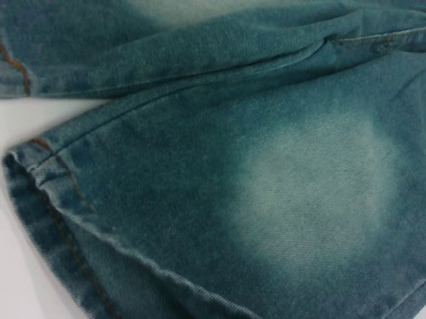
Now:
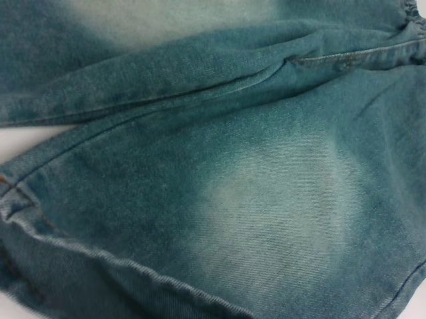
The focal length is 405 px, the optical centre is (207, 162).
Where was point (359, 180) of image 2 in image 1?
[395, 161]
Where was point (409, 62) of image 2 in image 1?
out of view
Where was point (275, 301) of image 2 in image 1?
[311, 273]
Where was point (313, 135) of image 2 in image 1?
[350, 114]
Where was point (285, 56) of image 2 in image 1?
[326, 35]
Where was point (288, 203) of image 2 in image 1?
[324, 180]
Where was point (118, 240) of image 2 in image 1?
[163, 205]
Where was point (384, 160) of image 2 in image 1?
[421, 143]
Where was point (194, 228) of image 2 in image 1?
[233, 199]
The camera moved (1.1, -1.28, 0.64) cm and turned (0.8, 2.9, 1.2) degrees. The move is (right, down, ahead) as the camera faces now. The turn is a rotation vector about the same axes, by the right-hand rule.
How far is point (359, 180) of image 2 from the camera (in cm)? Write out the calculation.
In image 1: (395, 161)
Lens distortion: small
With the camera's turn undone = (395, 161) rotated by (-0.8, -2.9, -1.2) degrees = (371, 163)
Disparity in y = 163 - 180 = -17 px
Pixels from centre = 163 - 162 = 1 px
Depth = (focal length * move down - pixels from centre * move ahead) / disparity = (405 * (-1.28) - 1 * 0.64) / (-17) = (-518.4 - 0.64) / (-17) = -519.04 / (-17) = 30.5 cm
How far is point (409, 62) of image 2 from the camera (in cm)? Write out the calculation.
In image 1: out of view, so can't triangulate
Estimated depth ~ 38.2 cm
